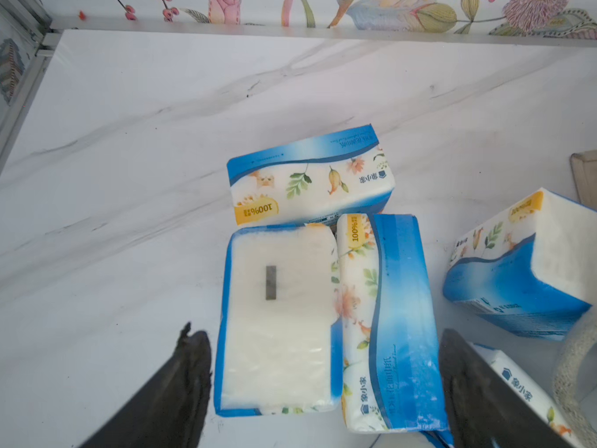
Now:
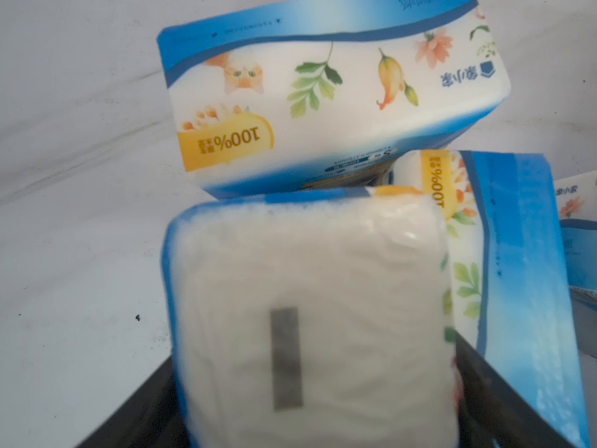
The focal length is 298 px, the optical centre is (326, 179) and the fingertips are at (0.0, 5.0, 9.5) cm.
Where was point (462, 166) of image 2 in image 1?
[368, 221]
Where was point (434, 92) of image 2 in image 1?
[356, 185]
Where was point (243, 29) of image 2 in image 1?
[266, 159]
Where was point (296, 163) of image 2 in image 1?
[289, 220]
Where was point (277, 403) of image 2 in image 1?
[267, 297]
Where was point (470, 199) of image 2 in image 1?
[372, 237]
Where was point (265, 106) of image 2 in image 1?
[275, 194]
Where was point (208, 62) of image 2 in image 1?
[249, 174]
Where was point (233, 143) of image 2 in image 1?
[259, 211]
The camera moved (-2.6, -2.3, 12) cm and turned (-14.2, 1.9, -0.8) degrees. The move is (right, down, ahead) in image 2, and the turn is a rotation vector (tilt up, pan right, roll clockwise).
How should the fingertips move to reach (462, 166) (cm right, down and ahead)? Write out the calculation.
Same point in image 1: (368, 221)
Lens distortion: small
With the camera's turn undone = (368, 221) rotated by (14.2, -1.9, 0.8) degrees = (358, 147)
Disparity in x = 358 - 462 = -104 px
Pixels from centre = 358 - 326 = 32 px
Depth = (focal length × move right - pixels from centre × move ahead) / disparity = (298 × (-2.6) - 32 × 12) / (-104) = (-774.8 - 384) / (-104) = -1158.8 / (-104) = 11.1 cm
Right of the camera = (x - centre x) × depth / focal length = (462 - 326) × 11.1 / 298 = 5.1 cm
Down from the camera = (y - centre y) × depth / focal length = (166 - 179) × 11.1 / 298 = -0.5 cm
From the fingertips = (right, down, depth) - fingertips = (5.1, -0.5, 11.1) - (0.0, 5.0, 9.5) = (5.1, -5.5, 1.6) cm
Is that point where the fingertips would close? no
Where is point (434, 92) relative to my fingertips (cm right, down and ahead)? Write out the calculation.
Same point in image 1: (356, 185)
Lens distortion: small
With the camera's turn undone = (356, 185) rotated by (14.2, -1.9, 0.8) degrees = (347, 110)
Disparity in x = 347 - 434 = -87 px
Pixels from centre = 347 - 326 = 21 px
Depth = (focal length × move right - pixels from centre × move ahead) / disparity = (298 × (-2.6) - 21 × 12) / (-87) = (-774.8 - 252) / (-87) = -1026.8 / (-87) = 11.8 cm
Right of the camera = (x - centre x) × depth / focal length = (434 - 326) × 11.8 / 298 = 4.3 cm
Down from the camera = (y - centre y) × depth / focal length = (92 - 179) × 11.8 / 298 = -3.4 cm
From the fingertips = (right, down, depth) - fingertips = (4.3, -3.4, 11.8) - (0.0, 5.0, 9.5) = (4.3, -8.4, 2.3) cm
Is that point where the fingertips would close? no
